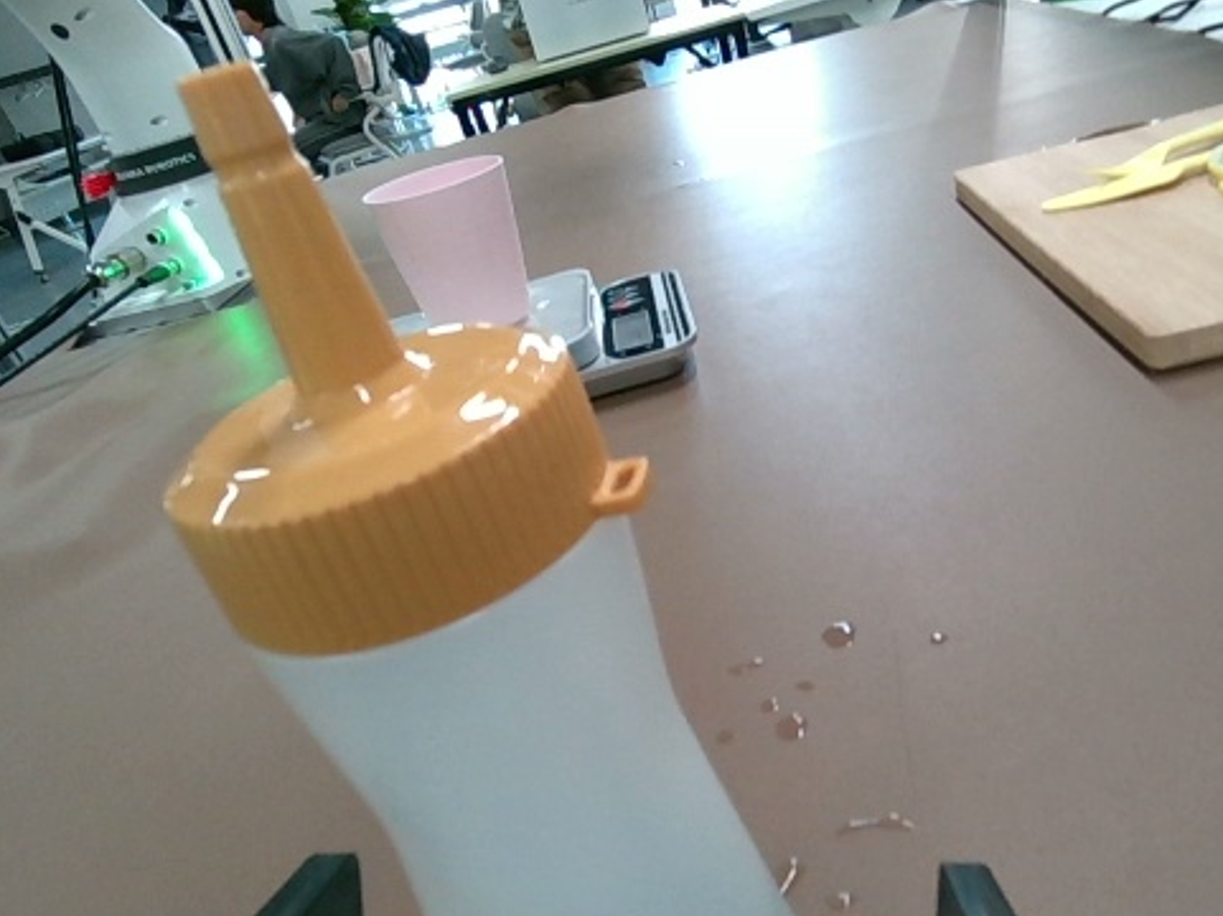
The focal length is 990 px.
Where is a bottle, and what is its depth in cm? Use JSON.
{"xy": [514, 754], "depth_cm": 12.2}
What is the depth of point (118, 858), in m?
0.31
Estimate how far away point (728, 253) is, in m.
0.71
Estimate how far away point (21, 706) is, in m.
0.40
